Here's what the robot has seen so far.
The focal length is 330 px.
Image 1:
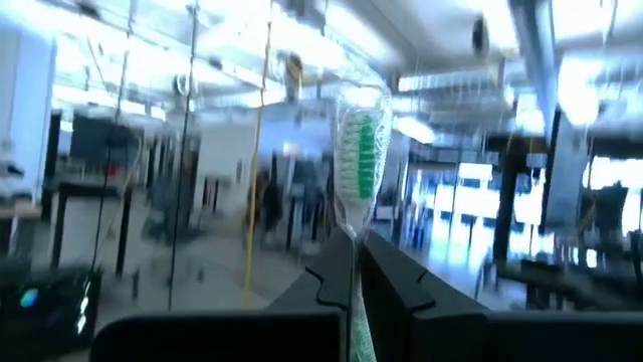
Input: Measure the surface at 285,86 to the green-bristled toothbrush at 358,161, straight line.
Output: approx. 463 centimetres
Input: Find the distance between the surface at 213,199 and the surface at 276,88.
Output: approx. 180 centimetres
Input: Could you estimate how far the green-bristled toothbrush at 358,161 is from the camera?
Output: approx. 10 centimetres
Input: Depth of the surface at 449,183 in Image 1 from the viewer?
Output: approx. 501 centimetres
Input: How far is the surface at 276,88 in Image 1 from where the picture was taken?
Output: approx. 450 centimetres
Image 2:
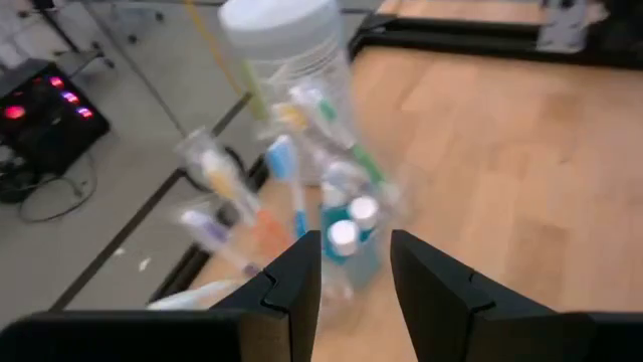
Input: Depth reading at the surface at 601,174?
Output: approx. 35 centimetres
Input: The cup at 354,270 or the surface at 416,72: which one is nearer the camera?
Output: the cup at 354,270
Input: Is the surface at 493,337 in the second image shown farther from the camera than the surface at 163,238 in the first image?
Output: no
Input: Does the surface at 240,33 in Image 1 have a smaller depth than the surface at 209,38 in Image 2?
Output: no
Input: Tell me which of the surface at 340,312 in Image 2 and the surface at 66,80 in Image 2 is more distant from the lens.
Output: the surface at 66,80 in Image 2
